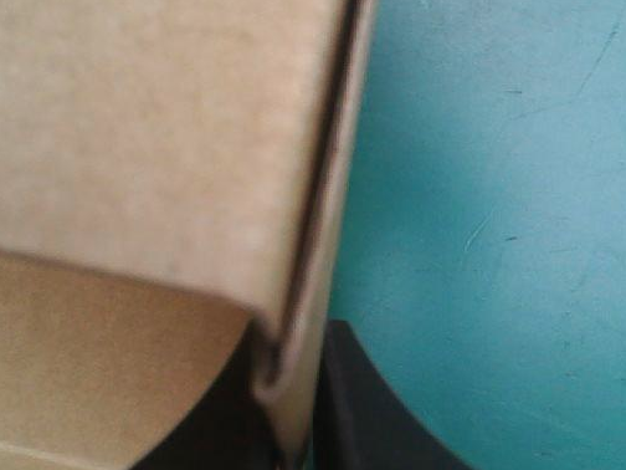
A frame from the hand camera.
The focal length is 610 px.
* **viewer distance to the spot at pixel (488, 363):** 24.8 centimeters
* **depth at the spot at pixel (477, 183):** 23.6 centimeters
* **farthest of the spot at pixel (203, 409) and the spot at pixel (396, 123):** the spot at pixel (396, 123)
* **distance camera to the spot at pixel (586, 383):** 24.3 centimeters
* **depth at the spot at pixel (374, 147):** 23.9 centimeters
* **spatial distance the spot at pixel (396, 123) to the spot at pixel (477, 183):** 3.8 centimeters
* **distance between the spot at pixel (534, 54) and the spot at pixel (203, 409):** 19.0 centimeters
